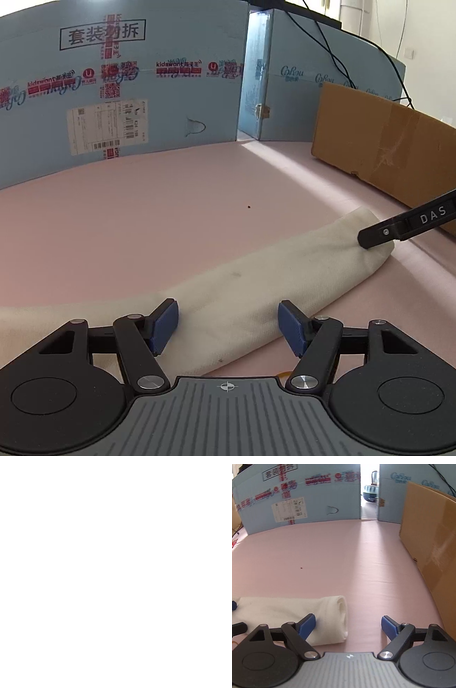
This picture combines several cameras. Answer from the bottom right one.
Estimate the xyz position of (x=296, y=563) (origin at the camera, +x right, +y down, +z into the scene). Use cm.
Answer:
(-9.8, -2.7, 25.2)

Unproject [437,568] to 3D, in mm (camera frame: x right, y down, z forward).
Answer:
(132, -14, 148)

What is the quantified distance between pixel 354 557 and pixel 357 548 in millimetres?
29

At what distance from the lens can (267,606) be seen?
6.94 inches

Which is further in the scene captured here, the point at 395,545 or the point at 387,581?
the point at 395,545

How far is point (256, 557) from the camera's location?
293mm

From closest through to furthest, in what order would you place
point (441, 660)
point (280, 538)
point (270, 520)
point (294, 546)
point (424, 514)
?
point (441, 660)
point (424, 514)
point (294, 546)
point (280, 538)
point (270, 520)

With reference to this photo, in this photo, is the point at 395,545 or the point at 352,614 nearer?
the point at 352,614

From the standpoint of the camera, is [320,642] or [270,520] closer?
[320,642]

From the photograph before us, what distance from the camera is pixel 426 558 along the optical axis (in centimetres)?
17.5

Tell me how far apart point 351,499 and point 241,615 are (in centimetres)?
38.2

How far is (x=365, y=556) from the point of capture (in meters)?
0.25

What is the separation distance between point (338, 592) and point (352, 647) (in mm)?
85

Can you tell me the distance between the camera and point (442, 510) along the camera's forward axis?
11.1 centimetres

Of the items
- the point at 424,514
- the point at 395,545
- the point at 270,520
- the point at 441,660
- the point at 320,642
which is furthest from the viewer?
the point at 270,520

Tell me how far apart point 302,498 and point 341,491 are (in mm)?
118

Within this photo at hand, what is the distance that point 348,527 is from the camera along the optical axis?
1.099 feet

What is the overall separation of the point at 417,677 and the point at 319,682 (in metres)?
0.04

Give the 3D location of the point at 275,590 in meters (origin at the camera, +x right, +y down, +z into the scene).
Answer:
(-0.124, 0.024, 0.208)

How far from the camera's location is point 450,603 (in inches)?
4.70

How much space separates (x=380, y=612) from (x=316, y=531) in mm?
274

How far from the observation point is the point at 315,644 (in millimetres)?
123

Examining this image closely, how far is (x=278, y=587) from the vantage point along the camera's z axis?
0.21 meters
